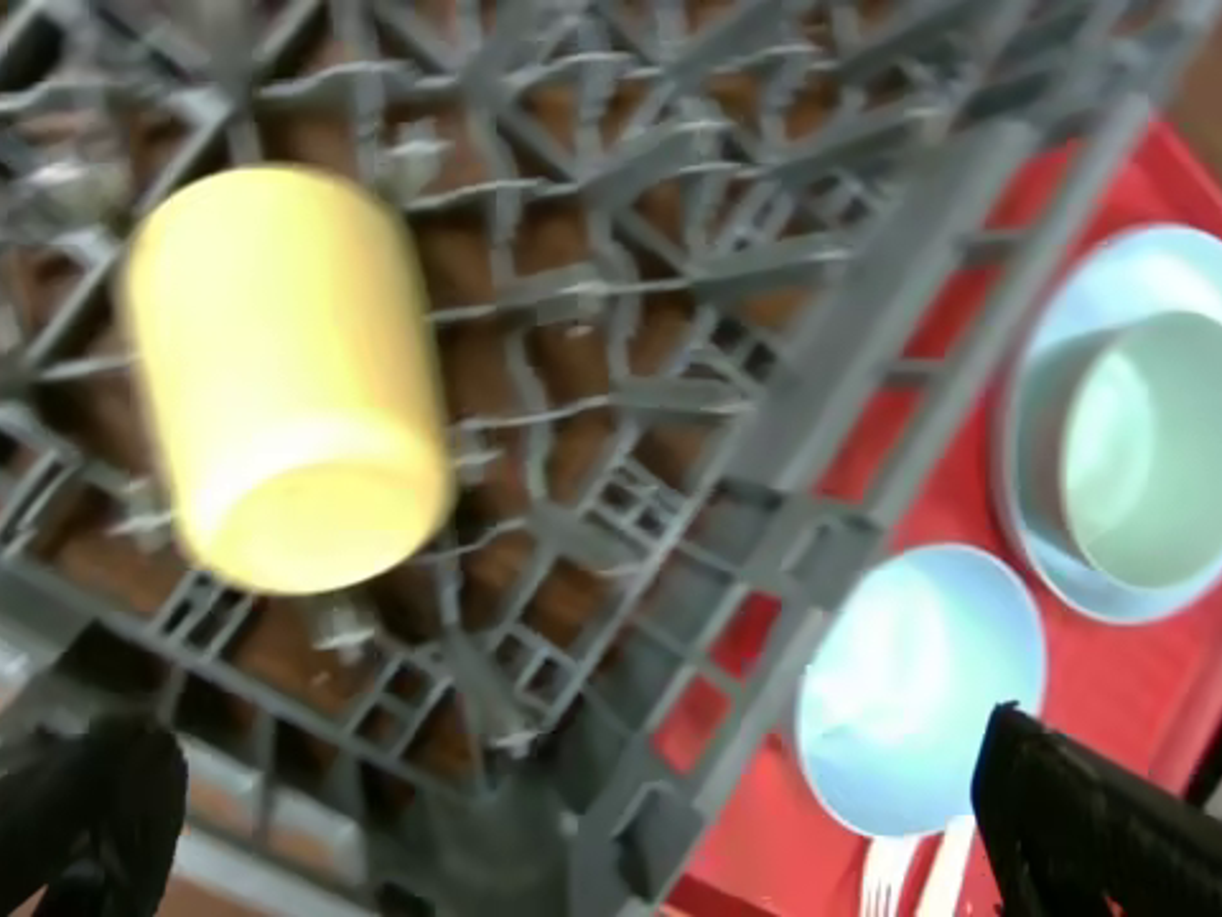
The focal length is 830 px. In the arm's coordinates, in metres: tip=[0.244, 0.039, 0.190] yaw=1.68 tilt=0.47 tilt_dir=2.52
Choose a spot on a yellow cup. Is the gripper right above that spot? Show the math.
Yellow cup: at (268, 276)
Going straight down, the gripper lands at: (392, 500)
Offset right in the picture: about -0.034 m
Offset up in the picture: about 0.063 m
Picture right, in the arm's axes = (cos(yaw), sin(yaw)) = (cos(1.68), sin(1.68)) = (-0.109, 0.994)
Picture up, in the arm's axes = (-sin(yaw), cos(yaw)) = (-0.994, -0.109)
Move = offset right * picture right + offset up * picture up = -0.034 * (-0.109, 0.994) + 0.063 * (-0.994, -0.109) = (-0.059, -0.041) m
Target = tip + move = (0.244, 0.039) + (-0.059, -0.041) = (0.185, -0.002) m
Distance to move = sqrt((-0.059)^2 + (-0.041)^2) = 0.072 m
Lined up (within 0.02 m)? 0.072 >= 0.02, so no
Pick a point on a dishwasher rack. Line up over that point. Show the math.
Dishwasher rack: at (777, 215)
Going straight down, the gripper lands at: (392, 500)
Offset right in the picture: about 0.144 m
Offset up in the picture: about 0.102 m
Picture right, in the arm's axes = (cos(yaw), sin(yaw)) = (cos(1.68), sin(1.68)) = (-0.109, 0.994)
Picture up, in the arm's axes = (-sin(yaw), cos(yaw)) = (-0.994, -0.109)
Move = offset right * picture right + offset up * picture up = 0.144 * (-0.109, 0.994) + 0.102 * (-0.994, -0.109) = (-0.117, 0.132) m
Target = tip + move = (0.244, 0.039) + (-0.117, 0.132) = (0.127, 0.171) m
Distance to move = sqrt((-0.117)^2 + 0.132^2) = 0.176 m
Lined up before the move (within 0.02 m)? 0.176 >= 0.02, so no
